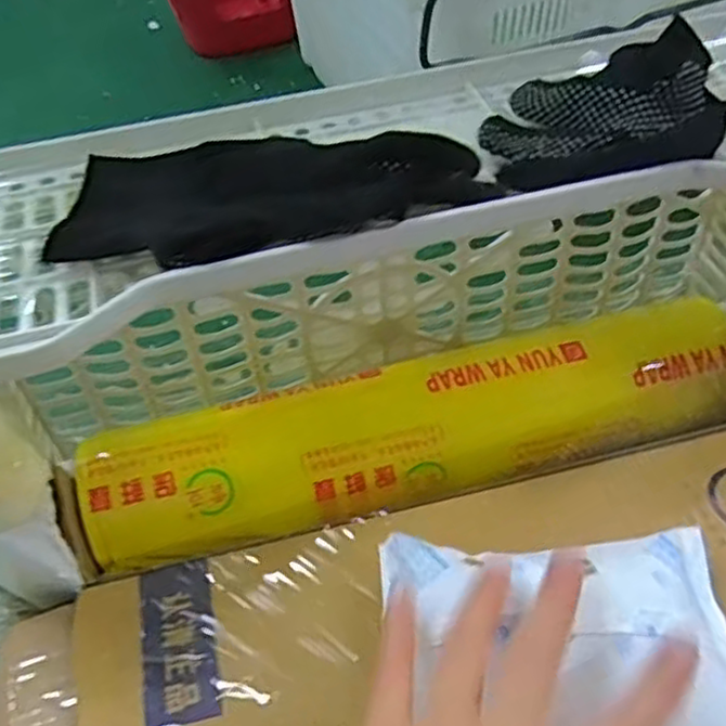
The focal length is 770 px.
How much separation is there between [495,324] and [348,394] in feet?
0.524

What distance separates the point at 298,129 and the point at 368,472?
8.02 inches

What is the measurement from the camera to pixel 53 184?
1.350 ft

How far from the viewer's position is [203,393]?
530 millimetres

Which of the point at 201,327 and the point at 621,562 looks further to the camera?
the point at 201,327

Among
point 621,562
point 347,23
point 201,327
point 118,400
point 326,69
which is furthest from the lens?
point 326,69

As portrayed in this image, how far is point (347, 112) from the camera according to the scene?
0.442 m

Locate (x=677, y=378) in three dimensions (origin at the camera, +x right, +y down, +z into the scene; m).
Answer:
(0.196, 0.010, 0.479)

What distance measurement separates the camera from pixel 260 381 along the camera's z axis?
543mm

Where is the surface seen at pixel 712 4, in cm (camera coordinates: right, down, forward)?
(42.8, -43.8, 94.1)

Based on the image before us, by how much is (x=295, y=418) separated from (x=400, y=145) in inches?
6.84

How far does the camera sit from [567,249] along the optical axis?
536 millimetres

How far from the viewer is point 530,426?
47.9 cm

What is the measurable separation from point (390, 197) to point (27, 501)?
0.683 ft

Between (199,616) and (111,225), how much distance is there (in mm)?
195

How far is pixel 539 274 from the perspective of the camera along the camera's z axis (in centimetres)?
54.9

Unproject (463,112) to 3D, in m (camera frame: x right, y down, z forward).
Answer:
(0.056, -0.140, 0.428)

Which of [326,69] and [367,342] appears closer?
[367,342]

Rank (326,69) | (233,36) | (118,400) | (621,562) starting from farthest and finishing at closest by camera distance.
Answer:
1. (233,36)
2. (326,69)
3. (118,400)
4. (621,562)

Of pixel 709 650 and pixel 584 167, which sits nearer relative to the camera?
pixel 709 650

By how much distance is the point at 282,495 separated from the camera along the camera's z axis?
454mm

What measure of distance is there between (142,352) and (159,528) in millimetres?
118

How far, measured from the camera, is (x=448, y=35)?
2.593 ft
